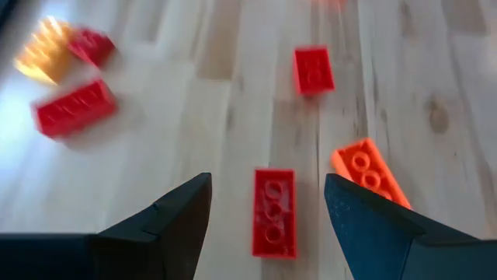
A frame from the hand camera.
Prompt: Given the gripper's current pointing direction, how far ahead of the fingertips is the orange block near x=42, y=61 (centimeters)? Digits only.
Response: 16.8

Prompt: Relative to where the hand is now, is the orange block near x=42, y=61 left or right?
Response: left

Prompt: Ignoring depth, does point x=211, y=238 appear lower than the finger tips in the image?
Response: yes

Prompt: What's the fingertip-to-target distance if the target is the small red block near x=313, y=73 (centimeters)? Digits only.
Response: 15.7

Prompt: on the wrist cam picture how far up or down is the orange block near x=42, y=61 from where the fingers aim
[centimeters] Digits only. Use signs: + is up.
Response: +4.6

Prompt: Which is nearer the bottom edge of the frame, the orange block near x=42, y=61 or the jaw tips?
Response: the jaw tips

